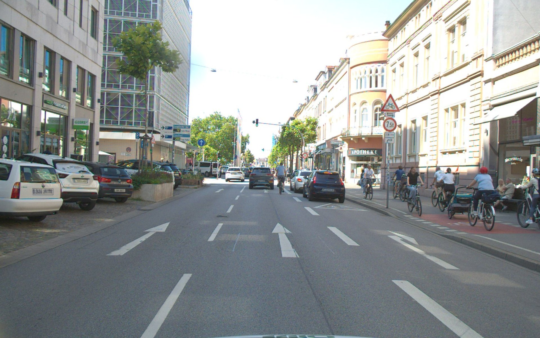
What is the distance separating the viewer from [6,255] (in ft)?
25.4

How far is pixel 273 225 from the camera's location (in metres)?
12.2

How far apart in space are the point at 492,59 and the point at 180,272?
1849 centimetres

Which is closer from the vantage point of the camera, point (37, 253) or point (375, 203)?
point (37, 253)

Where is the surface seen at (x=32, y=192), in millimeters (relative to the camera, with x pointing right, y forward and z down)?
(-5499, 10332, 564)

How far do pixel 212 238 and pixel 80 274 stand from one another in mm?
3704

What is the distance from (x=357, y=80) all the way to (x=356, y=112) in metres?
3.38

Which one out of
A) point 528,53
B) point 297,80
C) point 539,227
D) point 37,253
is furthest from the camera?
point 297,80

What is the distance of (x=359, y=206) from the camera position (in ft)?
68.2

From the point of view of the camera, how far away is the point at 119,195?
1685cm

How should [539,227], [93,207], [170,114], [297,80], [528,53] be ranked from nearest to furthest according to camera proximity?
1. [539,227]
2. [93,207]
3. [528,53]
4. [297,80]
5. [170,114]

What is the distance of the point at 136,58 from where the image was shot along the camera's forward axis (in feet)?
65.6

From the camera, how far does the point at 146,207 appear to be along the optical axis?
1741 centimetres

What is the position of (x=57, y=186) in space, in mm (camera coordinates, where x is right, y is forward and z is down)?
(-5289, 11051, 481)

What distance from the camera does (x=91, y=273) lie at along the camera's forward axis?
642 centimetres

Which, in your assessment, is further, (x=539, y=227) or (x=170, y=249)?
(x=539, y=227)

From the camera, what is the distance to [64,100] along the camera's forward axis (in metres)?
30.8

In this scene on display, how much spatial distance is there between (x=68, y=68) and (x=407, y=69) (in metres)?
23.7

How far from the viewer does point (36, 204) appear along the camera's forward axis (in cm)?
1040

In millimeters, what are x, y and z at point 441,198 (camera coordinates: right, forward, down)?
(7257, 19690, 1316)

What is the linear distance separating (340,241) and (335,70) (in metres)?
51.3

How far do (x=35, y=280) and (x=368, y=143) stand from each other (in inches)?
1790

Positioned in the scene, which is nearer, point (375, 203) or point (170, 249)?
point (170, 249)
